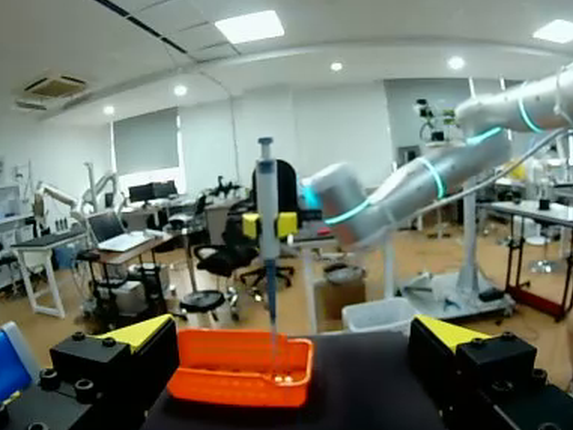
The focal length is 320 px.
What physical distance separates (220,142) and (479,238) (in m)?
4.433

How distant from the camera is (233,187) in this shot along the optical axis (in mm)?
4768

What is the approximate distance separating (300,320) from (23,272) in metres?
2.862

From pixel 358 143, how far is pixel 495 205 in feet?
10.647

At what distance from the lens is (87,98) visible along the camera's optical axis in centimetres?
381.1

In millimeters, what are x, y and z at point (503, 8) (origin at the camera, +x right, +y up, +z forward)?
(2153, 2031, 2116)

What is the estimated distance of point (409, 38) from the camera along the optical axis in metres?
3.245

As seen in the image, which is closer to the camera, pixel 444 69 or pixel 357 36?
pixel 357 36

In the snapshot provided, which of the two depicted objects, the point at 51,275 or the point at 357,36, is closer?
the point at 51,275

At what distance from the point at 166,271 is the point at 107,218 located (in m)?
0.965

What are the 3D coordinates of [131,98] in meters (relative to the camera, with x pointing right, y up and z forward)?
(-2.427, 1.797, 4.329)

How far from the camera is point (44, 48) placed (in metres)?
2.077

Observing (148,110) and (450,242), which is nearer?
(450,242)

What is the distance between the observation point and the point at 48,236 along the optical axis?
281.6 cm

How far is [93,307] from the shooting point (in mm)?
2473

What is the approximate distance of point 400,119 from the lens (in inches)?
198.32

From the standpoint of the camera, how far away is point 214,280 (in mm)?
3328
